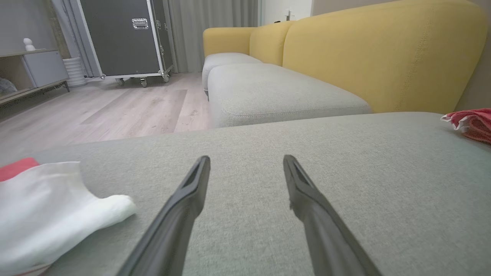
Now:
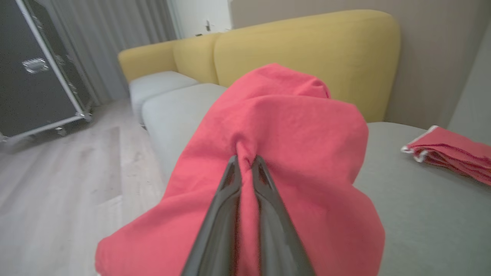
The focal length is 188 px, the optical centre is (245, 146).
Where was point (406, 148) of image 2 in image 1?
[446, 116]
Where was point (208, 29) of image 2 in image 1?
[288, 19]
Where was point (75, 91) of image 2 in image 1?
[163, 53]
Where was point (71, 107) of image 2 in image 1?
[157, 64]
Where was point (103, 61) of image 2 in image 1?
[190, 36]
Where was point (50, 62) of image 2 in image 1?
[151, 23]
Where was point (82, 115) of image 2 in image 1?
[162, 74]
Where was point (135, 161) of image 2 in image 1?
[191, 115]
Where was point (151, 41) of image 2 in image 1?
[234, 26]
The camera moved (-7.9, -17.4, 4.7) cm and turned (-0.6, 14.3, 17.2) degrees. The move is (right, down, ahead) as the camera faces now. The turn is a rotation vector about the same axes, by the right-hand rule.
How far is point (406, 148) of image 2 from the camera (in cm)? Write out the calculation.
Match in image 1: (446, 116)
Lens distortion: too large to triangulate
Depth ≈ 39.5 cm
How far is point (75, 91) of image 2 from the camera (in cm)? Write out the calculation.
Match in image 1: (163, 53)
Lens distortion: too large to triangulate
Depth ≈ 192.6 cm
